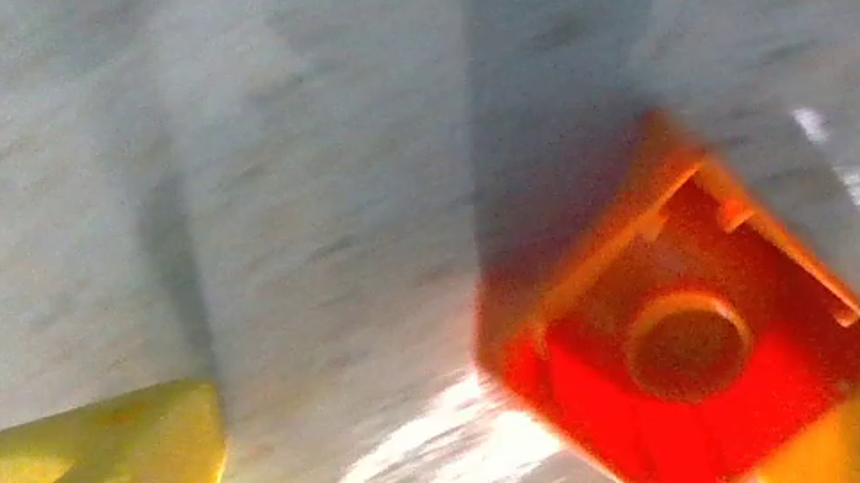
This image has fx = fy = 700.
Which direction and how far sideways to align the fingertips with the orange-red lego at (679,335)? In the left-right direction, the orange-red lego at (679,335) is displaced from the claw by 0.8 inches to the right.
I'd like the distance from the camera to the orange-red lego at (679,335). The camera is separated from the orange-red lego at (679,335) by 3.1 inches.
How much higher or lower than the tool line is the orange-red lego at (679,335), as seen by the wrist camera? To line the gripper up with the orange-red lego at (679,335) in its own frame, it must move 0.8 inches up.
